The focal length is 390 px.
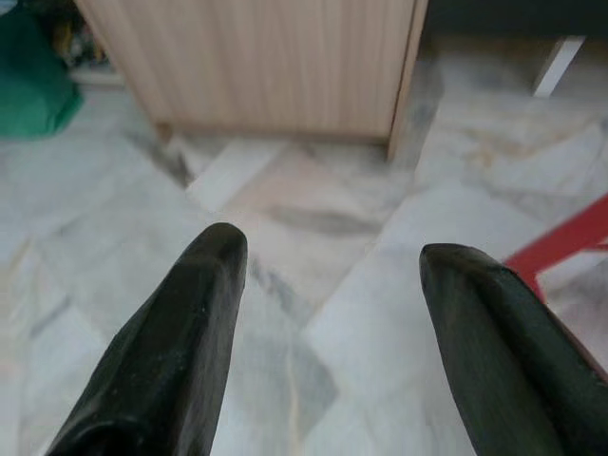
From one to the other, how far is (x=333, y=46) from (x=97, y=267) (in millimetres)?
653

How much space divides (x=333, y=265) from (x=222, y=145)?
420mm

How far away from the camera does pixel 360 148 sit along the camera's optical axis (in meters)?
0.934

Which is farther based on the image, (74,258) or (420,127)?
(420,127)

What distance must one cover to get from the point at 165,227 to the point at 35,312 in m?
0.305

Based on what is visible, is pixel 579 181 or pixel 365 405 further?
pixel 579 181

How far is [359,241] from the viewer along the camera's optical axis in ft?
2.676

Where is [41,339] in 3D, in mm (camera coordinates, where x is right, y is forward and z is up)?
(-522, 754, -219)

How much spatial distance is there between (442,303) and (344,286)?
0.684 meters

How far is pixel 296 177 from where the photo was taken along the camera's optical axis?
0.902 metres

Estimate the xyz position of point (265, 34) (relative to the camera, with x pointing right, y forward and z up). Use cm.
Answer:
(-7.1, 65.9, 33.2)

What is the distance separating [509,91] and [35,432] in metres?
1.276

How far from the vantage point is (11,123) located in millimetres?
944

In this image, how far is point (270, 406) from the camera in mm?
664

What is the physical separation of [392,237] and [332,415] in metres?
0.367

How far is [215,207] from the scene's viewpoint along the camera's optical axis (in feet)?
2.860

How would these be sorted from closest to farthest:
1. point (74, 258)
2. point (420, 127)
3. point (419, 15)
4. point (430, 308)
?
point (430, 308)
point (419, 15)
point (74, 258)
point (420, 127)

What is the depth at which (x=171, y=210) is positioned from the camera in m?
0.874

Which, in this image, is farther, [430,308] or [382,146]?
[382,146]

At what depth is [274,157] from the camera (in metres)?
0.933

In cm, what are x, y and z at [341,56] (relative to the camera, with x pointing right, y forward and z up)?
(6.1, 68.0, 30.4)

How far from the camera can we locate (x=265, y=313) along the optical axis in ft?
2.452

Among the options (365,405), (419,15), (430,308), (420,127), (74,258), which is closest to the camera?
(430,308)
